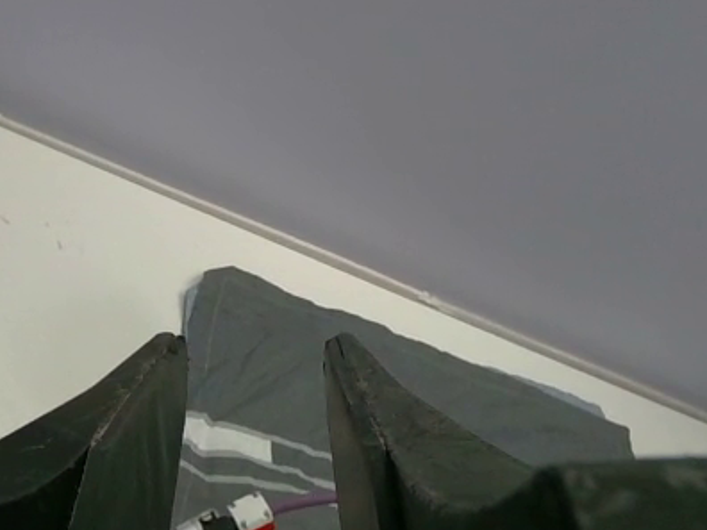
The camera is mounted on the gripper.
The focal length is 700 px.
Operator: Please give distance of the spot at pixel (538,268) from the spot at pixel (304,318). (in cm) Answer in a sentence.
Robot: The direct distance between the spot at pixel (538,268) and the spot at pixel (304,318) works out to 32.8 cm.
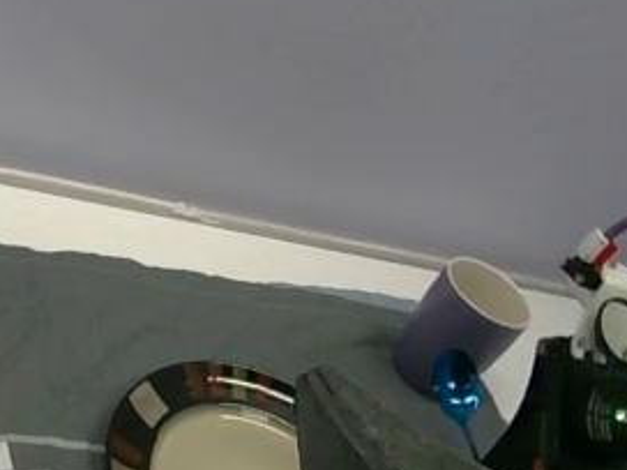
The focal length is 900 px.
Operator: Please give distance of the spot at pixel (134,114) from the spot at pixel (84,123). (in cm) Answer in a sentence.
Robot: The direct distance between the spot at pixel (134,114) and the spot at pixel (84,123) works out to 4.5 cm.
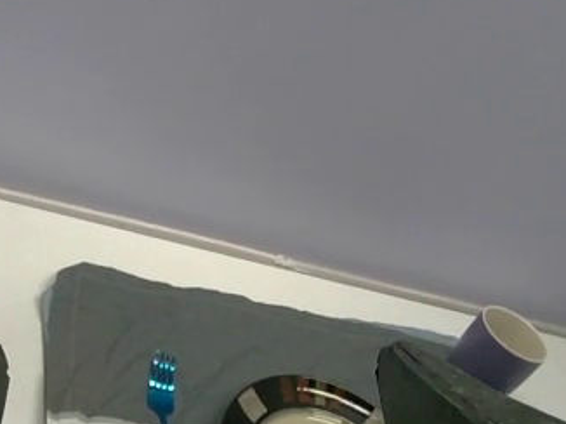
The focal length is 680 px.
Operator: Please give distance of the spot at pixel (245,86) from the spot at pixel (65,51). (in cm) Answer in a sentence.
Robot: The direct distance between the spot at pixel (245,86) and the spot at pixel (65,51) works out to 18.9 cm.
